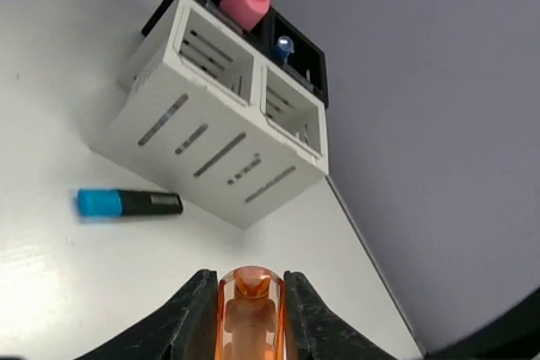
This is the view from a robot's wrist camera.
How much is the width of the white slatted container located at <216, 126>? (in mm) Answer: ~224 mm
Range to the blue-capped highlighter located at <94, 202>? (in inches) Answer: ~15.4 in
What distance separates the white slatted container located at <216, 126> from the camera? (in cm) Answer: ~40.7 cm
